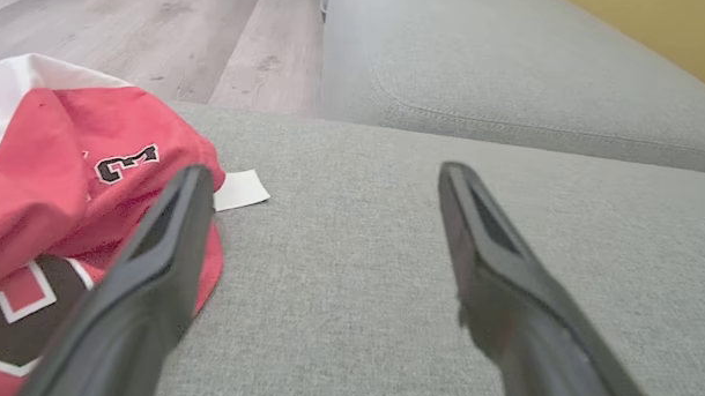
| lens-to-spot at pixel (54, 98) distance | 27.1 centimeters |
| depth reading for the spot at pixel (286, 75) | 155.7 centimeters |
| distance from camera to the spot at pixel (544, 103) | 67.1 centimeters |
| the spot at pixel (483, 106) observed depth | 65.1 centimeters |
| the spot at pixel (658, 42) depth (from camera) | 108.4 centimeters |
| the spot at pixel (228, 8) z-depth | 202.9 centimeters |
